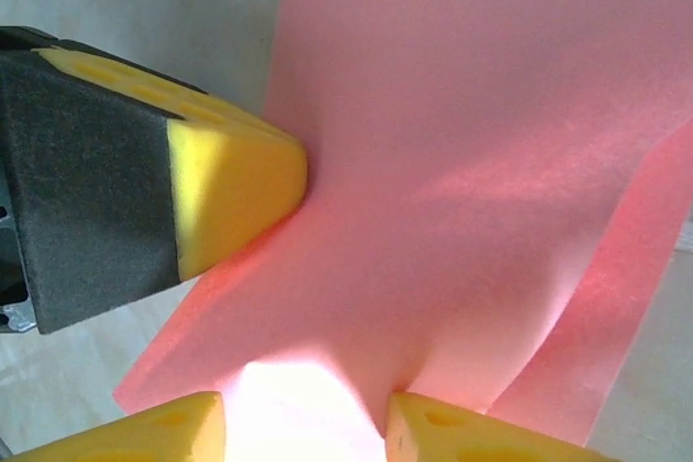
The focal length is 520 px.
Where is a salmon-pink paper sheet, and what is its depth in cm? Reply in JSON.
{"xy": [488, 66], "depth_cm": 10.2}
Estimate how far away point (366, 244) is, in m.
0.122
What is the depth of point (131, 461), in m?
0.069
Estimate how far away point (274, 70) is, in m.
0.140
